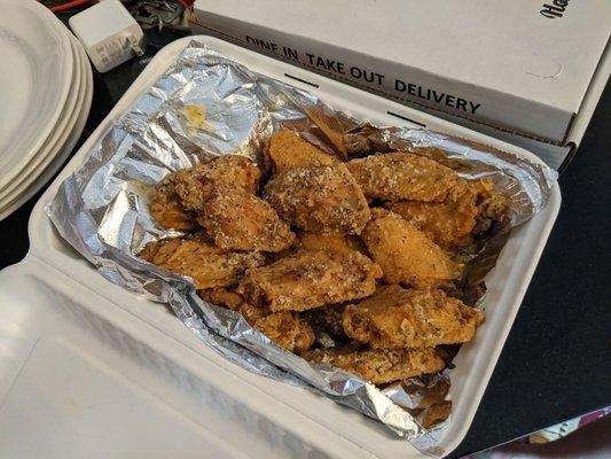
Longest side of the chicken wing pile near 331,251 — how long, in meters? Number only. 0.200
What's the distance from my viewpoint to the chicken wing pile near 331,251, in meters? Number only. 0.527
